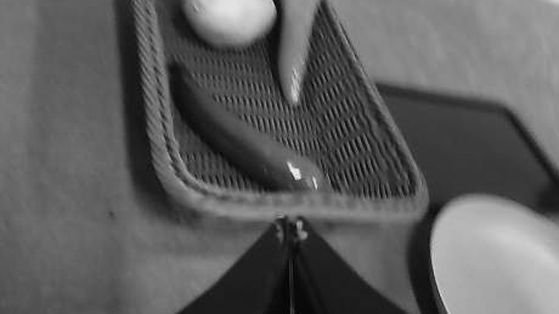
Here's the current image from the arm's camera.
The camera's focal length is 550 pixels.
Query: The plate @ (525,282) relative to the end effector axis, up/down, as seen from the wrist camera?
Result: down by 214 millimetres
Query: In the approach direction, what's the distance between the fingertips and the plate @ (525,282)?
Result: 272 millimetres
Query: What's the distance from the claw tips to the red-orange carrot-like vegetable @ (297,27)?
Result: 375 millimetres
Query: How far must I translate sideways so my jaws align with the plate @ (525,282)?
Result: right by 195 millimetres
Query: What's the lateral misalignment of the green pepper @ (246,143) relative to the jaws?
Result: left by 30 millimetres
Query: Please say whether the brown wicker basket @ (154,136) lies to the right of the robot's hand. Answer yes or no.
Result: no
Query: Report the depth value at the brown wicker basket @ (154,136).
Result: 314 millimetres
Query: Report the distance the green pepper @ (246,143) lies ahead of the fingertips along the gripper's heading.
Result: 233 millimetres
